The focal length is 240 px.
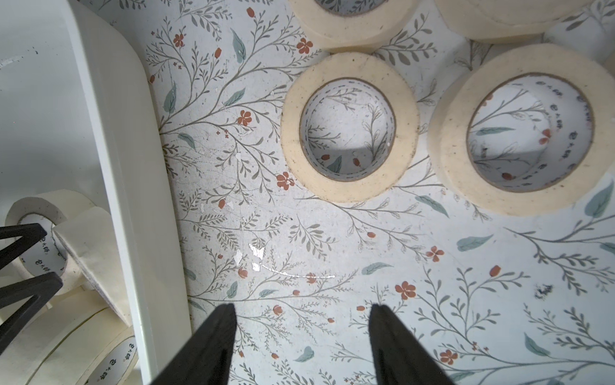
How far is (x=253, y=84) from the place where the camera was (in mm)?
245

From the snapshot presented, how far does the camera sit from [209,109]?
0.849ft

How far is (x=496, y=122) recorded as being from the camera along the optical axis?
21.1 centimetres

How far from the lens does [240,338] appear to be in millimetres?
303

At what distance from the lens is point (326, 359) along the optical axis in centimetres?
28.6

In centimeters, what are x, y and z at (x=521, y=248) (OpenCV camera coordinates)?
(19.7, 4.7, 22.6)

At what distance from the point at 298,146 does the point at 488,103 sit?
171 mm

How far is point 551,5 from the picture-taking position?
0.162 meters

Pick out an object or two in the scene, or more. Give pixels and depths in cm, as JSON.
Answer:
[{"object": "flowery mat", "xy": [454, 304], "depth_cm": 24.6}]

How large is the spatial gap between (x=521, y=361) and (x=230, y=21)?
0.427 m

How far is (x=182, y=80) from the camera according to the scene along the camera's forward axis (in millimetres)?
259

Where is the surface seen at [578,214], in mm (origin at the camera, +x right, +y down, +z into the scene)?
(236, 17, 213)

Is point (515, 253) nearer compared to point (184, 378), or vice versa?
point (184, 378)

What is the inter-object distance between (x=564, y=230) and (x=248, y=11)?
35.1cm

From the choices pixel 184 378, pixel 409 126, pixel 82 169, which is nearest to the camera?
pixel 184 378

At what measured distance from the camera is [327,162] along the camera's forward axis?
24.6cm

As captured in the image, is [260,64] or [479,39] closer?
[479,39]

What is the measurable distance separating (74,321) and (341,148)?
32.1cm
